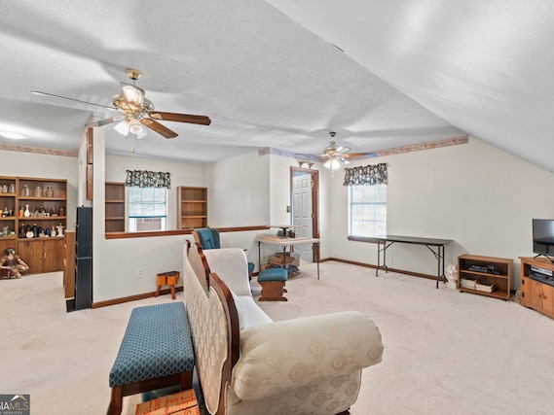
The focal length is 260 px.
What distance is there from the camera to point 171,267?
4.09 meters

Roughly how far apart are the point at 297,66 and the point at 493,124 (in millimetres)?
1989

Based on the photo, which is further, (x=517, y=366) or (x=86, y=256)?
(x=86, y=256)

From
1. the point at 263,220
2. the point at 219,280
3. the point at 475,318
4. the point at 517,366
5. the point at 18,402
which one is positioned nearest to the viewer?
the point at 219,280

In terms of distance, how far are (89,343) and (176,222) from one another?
4553 mm

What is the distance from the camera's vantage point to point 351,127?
154 inches

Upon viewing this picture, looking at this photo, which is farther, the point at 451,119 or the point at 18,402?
the point at 451,119

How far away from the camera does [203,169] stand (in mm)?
7372

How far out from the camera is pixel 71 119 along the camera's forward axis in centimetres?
367

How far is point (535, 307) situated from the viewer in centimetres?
326

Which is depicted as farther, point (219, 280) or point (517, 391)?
point (517, 391)

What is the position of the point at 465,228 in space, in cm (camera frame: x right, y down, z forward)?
(316, 36, 437)

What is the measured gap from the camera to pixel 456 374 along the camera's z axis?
6.68ft

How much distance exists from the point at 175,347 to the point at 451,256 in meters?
4.71

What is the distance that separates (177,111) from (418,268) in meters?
4.85

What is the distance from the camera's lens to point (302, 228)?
6420 mm

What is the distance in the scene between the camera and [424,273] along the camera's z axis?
486 centimetres

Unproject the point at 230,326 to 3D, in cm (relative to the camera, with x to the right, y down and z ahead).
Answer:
(-16, 41, 92)

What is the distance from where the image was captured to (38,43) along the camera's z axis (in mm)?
1916

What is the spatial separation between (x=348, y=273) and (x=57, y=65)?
197 inches

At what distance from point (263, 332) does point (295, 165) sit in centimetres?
501

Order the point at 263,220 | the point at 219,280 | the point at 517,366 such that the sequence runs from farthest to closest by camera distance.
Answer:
1. the point at 263,220
2. the point at 517,366
3. the point at 219,280

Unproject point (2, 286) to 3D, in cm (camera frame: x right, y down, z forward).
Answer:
(-445, 128, 431)
